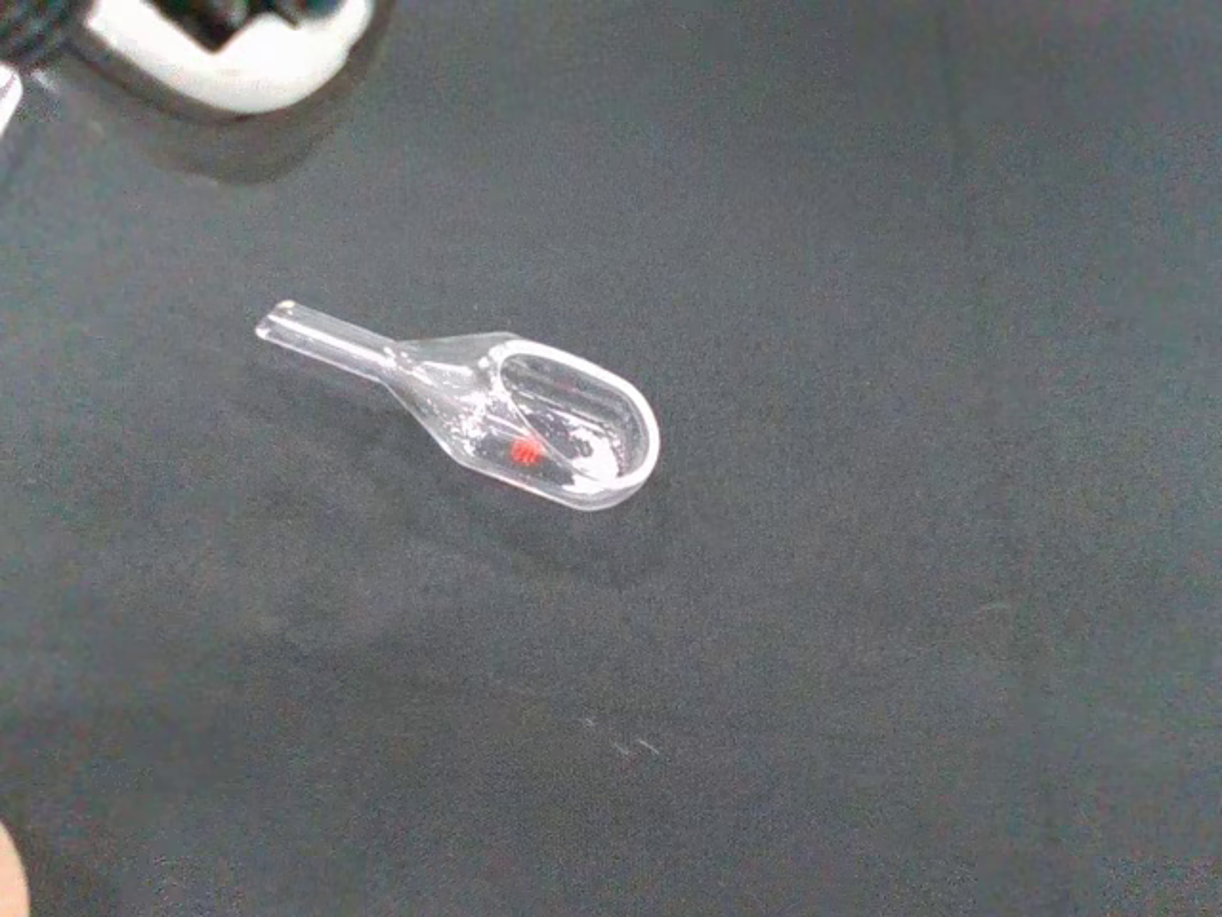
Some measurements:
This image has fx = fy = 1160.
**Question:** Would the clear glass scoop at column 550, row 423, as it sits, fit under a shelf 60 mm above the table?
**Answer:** yes

